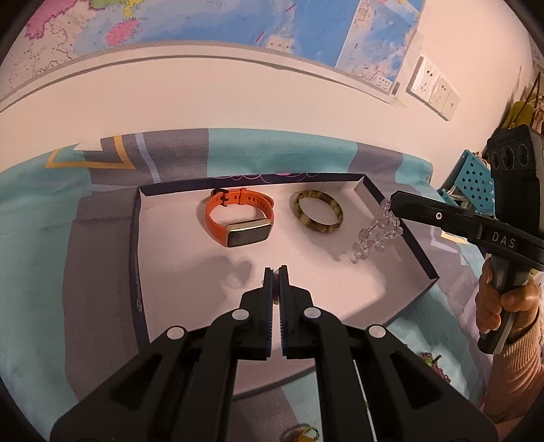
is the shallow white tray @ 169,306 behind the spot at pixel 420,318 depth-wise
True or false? false
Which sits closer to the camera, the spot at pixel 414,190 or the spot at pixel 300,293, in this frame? spot at pixel 300,293
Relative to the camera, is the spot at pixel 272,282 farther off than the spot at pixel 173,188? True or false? false
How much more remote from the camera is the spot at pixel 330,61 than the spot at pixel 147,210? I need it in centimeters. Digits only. 4
